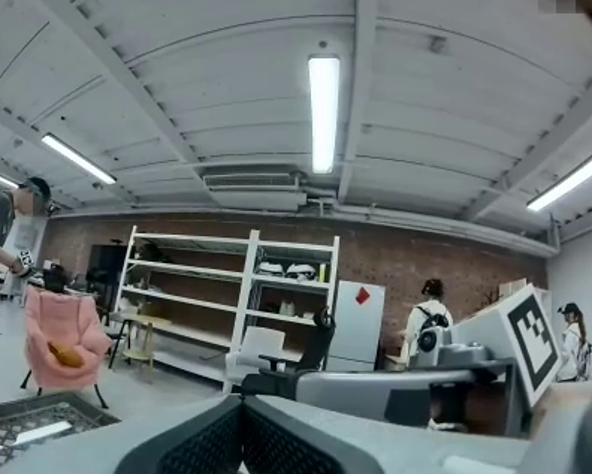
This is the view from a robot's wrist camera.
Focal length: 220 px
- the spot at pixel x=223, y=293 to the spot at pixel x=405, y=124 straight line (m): 3.10
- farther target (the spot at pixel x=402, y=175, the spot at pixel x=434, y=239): spot at pixel x=434, y=239
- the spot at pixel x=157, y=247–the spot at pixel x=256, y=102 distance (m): 2.81
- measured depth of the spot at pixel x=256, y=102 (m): 2.13
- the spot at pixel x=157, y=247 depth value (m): 3.44
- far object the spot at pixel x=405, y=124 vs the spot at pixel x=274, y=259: spot at pixel x=274, y=259
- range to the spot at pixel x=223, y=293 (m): 3.21
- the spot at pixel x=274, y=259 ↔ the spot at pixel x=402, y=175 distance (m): 2.05
